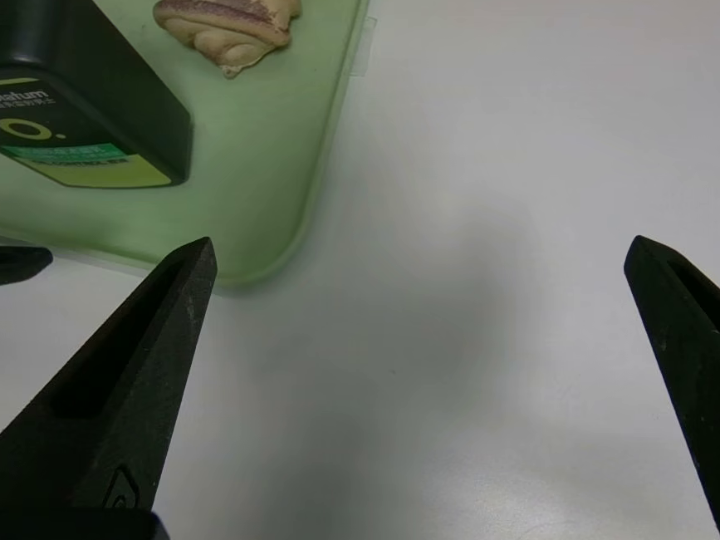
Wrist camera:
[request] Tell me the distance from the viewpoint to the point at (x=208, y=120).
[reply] Around 251 millimeters
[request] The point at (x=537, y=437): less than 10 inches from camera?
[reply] Yes
